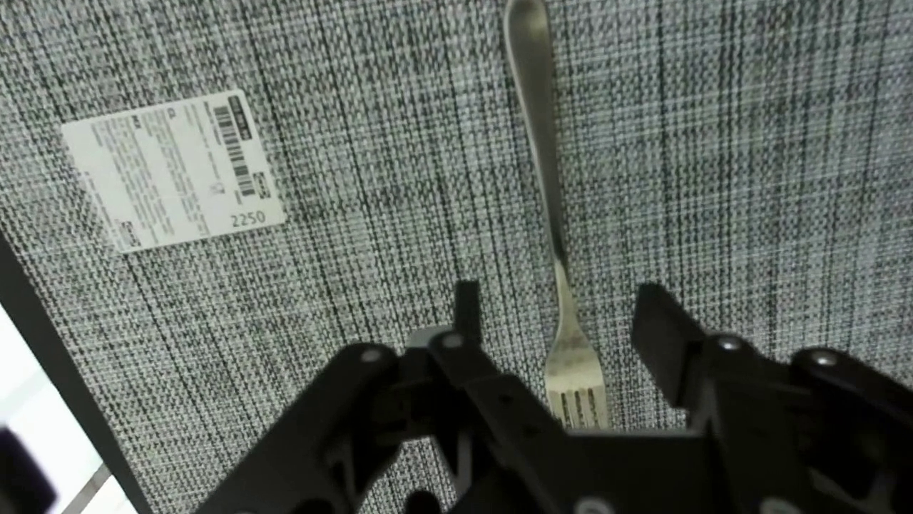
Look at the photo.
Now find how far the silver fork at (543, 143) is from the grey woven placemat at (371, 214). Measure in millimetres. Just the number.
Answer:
61
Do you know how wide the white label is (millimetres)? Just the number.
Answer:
60
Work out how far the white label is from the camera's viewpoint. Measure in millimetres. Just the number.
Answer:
168
